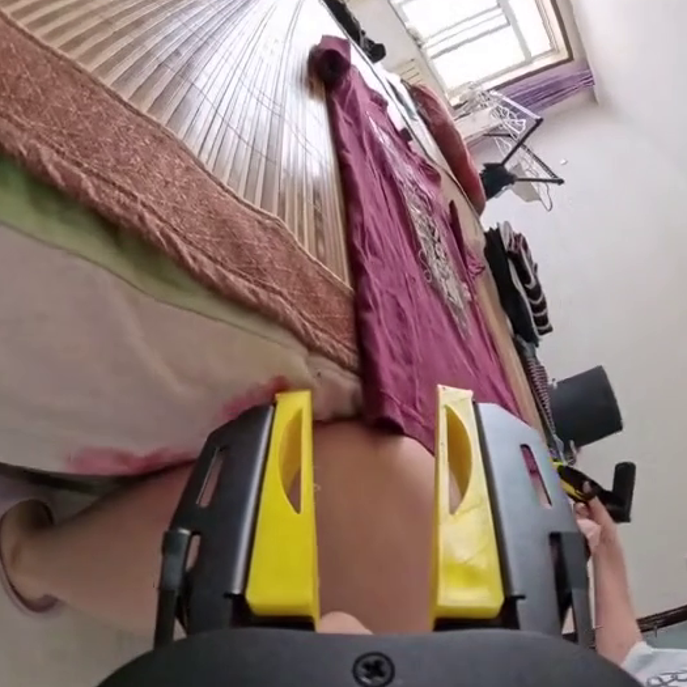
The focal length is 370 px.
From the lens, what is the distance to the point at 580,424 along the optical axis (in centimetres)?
231.6

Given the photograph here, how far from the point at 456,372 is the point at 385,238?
0.727 ft

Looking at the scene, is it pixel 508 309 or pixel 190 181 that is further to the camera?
pixel 508 309

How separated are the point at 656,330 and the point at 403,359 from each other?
3531 mm

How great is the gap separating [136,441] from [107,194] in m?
0.172

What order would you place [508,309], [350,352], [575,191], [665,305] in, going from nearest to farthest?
[350,352] < [508,309] < [665,305] < [575,191]

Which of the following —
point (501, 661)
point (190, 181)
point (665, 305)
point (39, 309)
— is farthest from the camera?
point (665, 305)

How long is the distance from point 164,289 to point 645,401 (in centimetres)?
352.2

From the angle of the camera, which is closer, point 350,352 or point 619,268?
point 350,352

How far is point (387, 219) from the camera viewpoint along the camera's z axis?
20.75 inches

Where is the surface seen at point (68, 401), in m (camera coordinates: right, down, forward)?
(-0.166, 0.029, 0.186)

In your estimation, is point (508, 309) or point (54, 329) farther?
point (508, 309)

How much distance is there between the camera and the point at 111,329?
0.185 m

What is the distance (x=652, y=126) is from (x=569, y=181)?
130.4 centimetres

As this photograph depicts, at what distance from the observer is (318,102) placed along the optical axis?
51.2cm

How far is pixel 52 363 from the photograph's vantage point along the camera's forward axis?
0.547ft

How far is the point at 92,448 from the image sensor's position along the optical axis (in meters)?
0.229

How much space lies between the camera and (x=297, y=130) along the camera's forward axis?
0.408 metres

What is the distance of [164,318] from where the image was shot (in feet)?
0.671

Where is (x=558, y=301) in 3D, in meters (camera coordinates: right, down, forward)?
(2.101, -0.460, 3.262)

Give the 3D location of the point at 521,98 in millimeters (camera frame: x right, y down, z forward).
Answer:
(2279, -3342, 4013)

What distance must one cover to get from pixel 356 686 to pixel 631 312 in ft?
12.614

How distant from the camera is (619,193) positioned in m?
3.221
